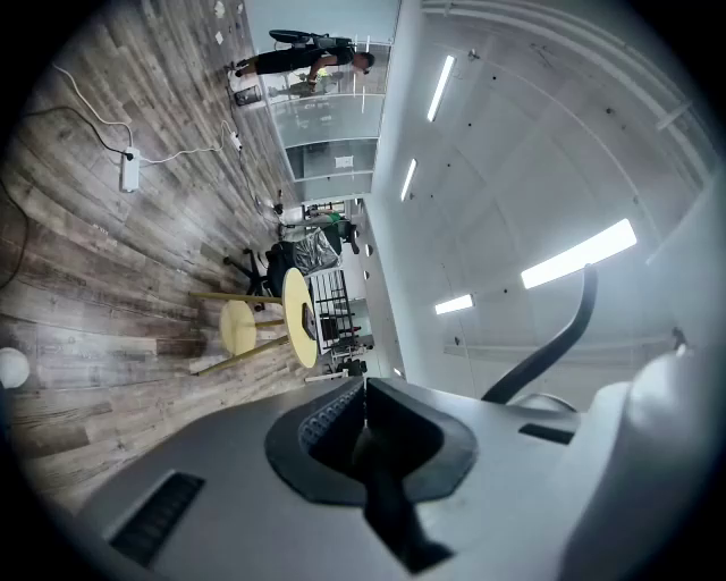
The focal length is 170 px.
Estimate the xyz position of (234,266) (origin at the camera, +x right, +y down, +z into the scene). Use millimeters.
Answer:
(-1220, -249, 1364)

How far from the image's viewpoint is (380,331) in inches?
245.04

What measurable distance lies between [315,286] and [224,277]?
3660mm

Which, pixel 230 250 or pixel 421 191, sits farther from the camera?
pixel 421 191

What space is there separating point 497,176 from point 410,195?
203.5 centimetres

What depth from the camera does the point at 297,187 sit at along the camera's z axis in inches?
183.78

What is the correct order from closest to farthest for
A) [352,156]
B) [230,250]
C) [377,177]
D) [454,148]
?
[230,250] < [454,148] < [352,156] < [377,177]

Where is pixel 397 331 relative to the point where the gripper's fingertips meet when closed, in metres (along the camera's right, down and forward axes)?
(0.862, 0.997, 4.358)

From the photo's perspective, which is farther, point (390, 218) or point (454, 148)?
point (390, 218)

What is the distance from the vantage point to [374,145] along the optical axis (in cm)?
378.6

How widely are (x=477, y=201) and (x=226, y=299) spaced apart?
161.50 inches

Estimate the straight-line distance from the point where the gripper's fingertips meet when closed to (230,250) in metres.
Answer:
1.808

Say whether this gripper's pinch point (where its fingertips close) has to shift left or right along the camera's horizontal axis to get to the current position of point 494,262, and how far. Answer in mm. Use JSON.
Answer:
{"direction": "right", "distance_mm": 2404}

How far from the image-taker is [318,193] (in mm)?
5100

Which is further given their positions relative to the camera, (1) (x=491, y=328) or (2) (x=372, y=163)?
(2) (x=372, y=163)

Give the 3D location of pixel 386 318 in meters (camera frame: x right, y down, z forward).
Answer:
(0.782, 0.945, 6.230)

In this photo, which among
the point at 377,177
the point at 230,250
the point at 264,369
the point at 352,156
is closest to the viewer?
the point at 230,250

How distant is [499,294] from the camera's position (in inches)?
105.48

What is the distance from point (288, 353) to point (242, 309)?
1.543 meters

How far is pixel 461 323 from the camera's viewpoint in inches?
149.89

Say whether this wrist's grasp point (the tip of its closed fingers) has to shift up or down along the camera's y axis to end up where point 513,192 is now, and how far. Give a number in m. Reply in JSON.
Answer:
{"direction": "up", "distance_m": 1.688}

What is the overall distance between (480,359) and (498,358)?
0.505m

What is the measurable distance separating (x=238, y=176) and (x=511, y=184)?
3901mm

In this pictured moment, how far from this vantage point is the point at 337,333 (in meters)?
5.066

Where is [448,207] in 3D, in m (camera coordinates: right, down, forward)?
(2.062, -2.118, 3.727)

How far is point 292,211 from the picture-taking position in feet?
12.928

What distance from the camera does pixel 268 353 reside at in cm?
173.4
